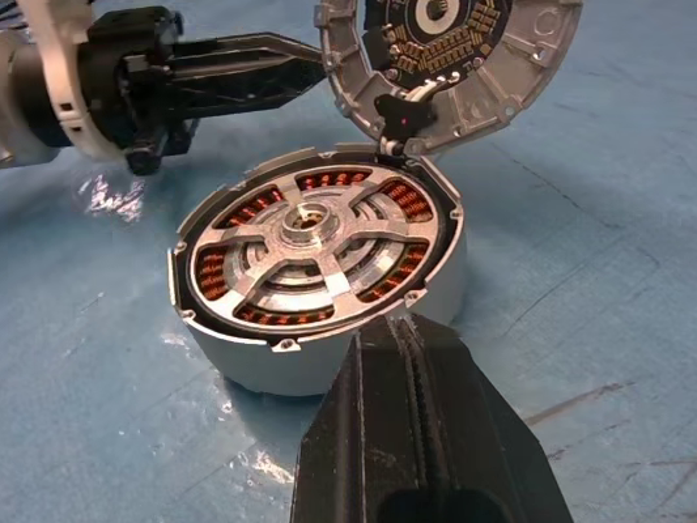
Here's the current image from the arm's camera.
Need to know the nearer one: the small dark hinge at [400, 115] or the motor housing at [315, 353].
a) the small dark hinge
b) the motor housing
Answer: b
If I'm looking through this camera, how far away is the spoked rotor at [313, 256]?
a) 7.4 cm
b) 16.0 cm
Answer: b
what depth is the lid at [455, 42] at
a) 10.0 cm
b) 46.2 cm
c) 27.7 cm
d) 16.6 cm
Answer: d
